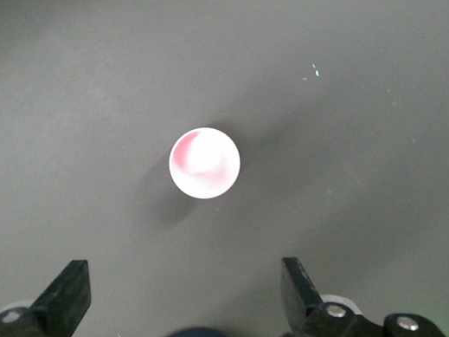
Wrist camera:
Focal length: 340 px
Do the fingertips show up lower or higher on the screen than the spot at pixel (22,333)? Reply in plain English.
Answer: The fingertips are higher in the photo.
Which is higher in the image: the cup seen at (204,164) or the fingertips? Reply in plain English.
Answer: The cup seen at (204,164) is higher in the image.
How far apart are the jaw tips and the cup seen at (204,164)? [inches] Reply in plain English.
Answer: The cup seen at (204,164) is located 10.0 inches from the end effector's fingertips.
